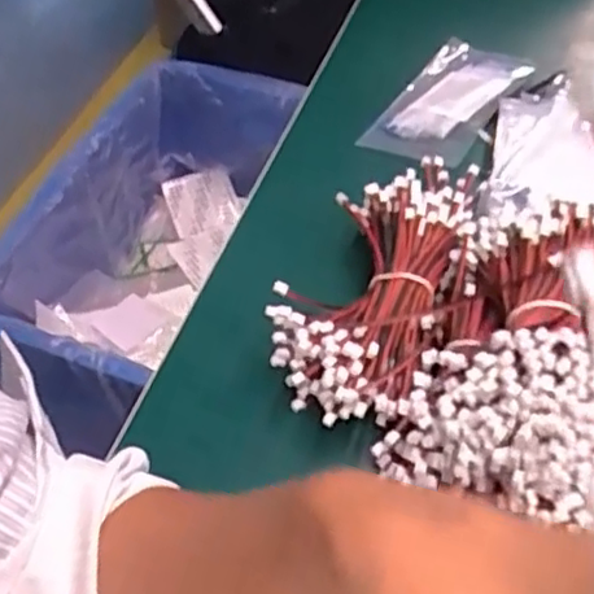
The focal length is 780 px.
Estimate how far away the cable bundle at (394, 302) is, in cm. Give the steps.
Endpoints: (439, 159), (296, 409)
Actual size: about 17.5 cm
Apparent size = sqrt((439 - 296)^2 + (409 - 159)^2) = 288 px
Distance = focal length * actual size / apparent size = 780 * 17.5 / 288 = 47.4 cm
